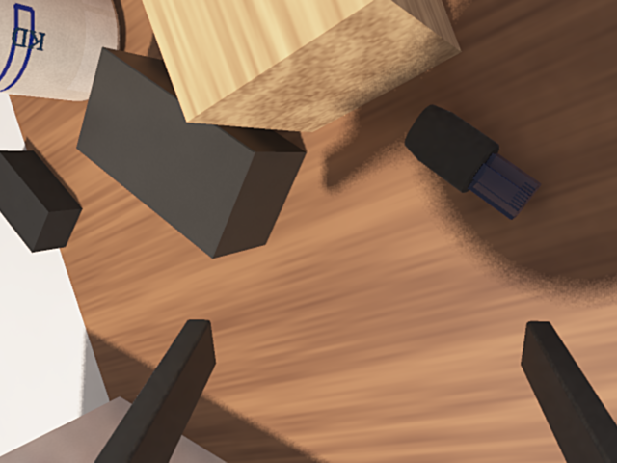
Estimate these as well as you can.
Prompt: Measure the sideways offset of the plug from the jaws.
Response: right: 1.1 inches

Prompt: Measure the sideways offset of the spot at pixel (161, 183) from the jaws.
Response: left: 2.7 inches

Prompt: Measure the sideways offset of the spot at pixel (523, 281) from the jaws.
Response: right: 1.8 inches

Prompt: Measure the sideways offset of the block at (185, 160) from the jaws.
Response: left: 2.3 inches

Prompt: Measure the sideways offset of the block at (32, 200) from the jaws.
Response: left: 5.9 inches

